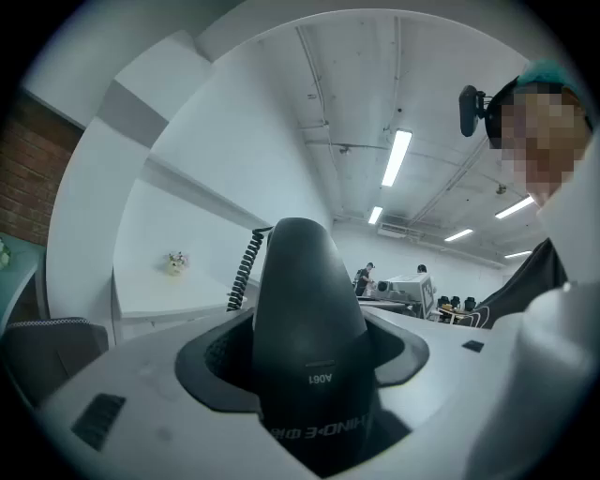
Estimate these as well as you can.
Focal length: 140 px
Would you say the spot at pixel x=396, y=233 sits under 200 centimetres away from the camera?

no

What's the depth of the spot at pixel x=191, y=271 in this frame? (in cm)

106.0 centimetres

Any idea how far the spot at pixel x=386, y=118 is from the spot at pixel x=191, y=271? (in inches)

113.0 inches

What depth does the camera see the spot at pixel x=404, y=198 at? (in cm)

305.8 centimetres

